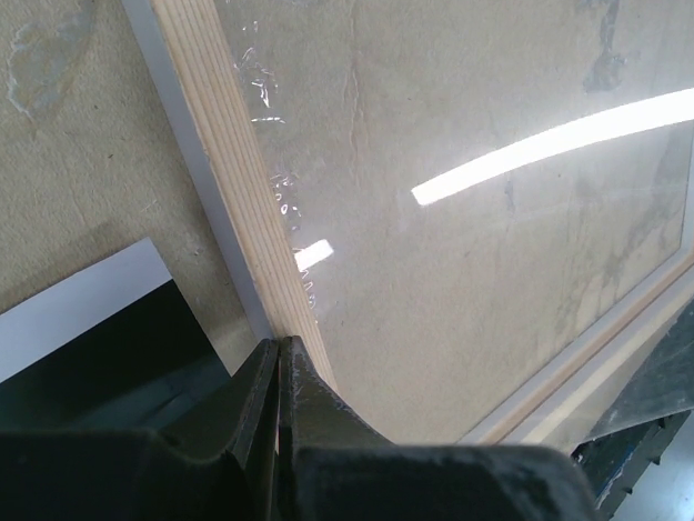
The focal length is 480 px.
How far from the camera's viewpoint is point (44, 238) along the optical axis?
0.381 ft

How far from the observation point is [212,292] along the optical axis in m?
0.149

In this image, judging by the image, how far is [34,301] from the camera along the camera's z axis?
114mm

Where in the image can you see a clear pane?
(495, 272)

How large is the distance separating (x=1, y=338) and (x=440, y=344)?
6.94 inches

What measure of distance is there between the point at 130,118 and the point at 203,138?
2.3 centimetres

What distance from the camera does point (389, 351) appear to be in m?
0.208

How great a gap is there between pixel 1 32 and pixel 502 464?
0.422 feet

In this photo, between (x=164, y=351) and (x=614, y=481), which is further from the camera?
(x=614, y=481)

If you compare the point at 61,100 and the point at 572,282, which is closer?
the point at 61,100

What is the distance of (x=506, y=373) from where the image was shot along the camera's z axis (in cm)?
27.3

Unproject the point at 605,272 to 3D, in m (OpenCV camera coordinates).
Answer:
(0.159, 0.008, 0.307)

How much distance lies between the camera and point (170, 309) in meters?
0.135

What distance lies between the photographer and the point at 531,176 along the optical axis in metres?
0.233

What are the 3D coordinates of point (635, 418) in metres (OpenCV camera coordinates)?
(0.230, 0.127, 0.398)

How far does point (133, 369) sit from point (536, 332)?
8.80 inches

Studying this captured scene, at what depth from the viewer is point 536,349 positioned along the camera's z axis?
11.22 inches

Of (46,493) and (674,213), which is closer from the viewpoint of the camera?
(46,493)
